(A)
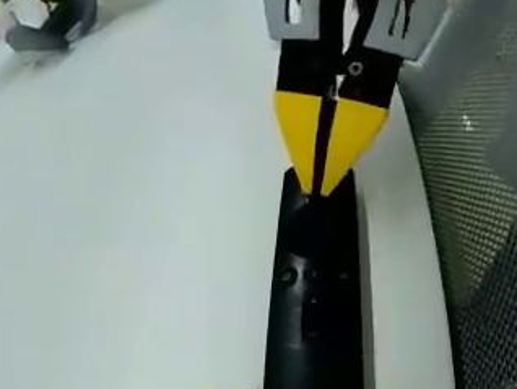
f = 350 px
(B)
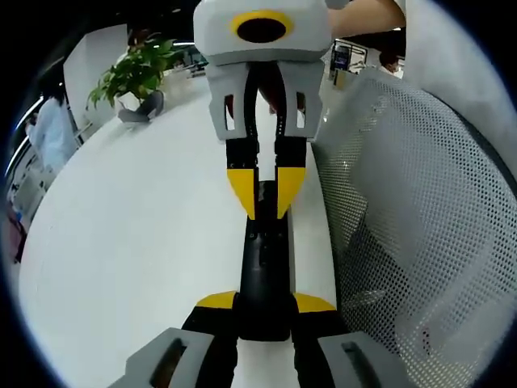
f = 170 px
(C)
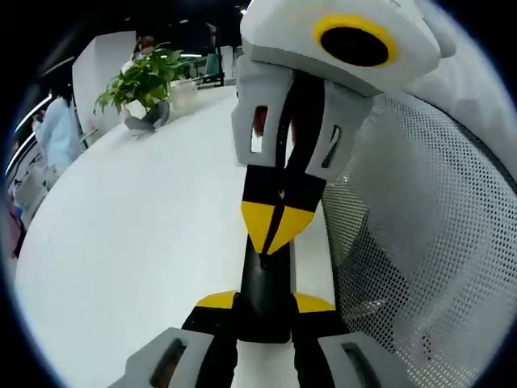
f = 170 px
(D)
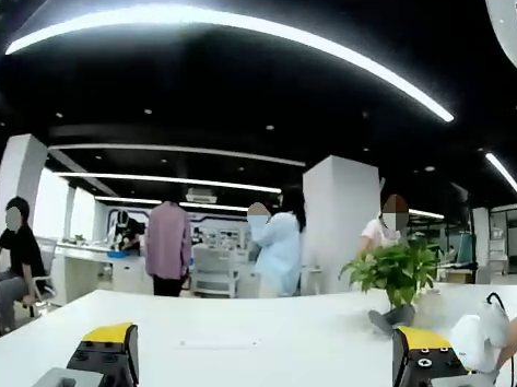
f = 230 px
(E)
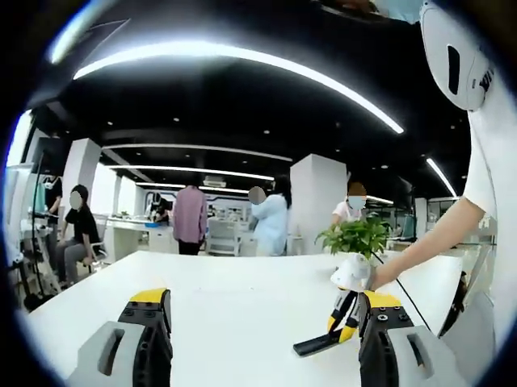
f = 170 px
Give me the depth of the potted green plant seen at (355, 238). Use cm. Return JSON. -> {"answer_cm": 70.2}
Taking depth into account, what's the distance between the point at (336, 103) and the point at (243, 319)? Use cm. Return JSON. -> {"answer_cm": 254.1}
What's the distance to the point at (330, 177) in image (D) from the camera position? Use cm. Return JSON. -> {"answer_cm": 331.7}
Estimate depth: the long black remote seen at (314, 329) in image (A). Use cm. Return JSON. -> {"answer_cm": 12.1}
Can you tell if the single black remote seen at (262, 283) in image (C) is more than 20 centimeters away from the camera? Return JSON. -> {"answer": false}
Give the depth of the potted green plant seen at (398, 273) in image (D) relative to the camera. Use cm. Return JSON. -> {"answer_cm": 62.4}
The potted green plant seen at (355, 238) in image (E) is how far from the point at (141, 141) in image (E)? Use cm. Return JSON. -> {"answer_cm": 393.7}
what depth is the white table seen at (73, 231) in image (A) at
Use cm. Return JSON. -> {"answer_cm": 20.1}
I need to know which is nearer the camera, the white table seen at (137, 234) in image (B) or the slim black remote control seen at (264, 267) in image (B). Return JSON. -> {"answer": "slim black remote control"}
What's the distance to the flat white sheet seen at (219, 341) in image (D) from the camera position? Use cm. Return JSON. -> {"answer_cm": 54.6}
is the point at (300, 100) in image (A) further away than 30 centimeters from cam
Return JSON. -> {"answer": false}
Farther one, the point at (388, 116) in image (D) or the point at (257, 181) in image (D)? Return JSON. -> {"answer": "point at (257, 181) in image (D)"}
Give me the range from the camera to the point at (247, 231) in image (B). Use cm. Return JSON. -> {"answer_cm": 15.8}
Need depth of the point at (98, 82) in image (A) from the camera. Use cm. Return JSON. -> {"answer_cm": 33.9}
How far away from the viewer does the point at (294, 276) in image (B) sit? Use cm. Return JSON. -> {"answer_cm": 13.9}
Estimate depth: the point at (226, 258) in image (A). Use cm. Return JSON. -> {"answer_cm": 17.2}
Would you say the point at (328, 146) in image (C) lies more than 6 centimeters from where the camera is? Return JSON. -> {"answer": true}
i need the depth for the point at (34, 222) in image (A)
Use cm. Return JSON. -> {"answer_cm": 21.4}
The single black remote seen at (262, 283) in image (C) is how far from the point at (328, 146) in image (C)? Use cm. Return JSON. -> {"answer_cm": 11.2}
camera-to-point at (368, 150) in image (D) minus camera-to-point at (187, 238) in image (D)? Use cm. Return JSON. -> {"answer_cm": 118.7}
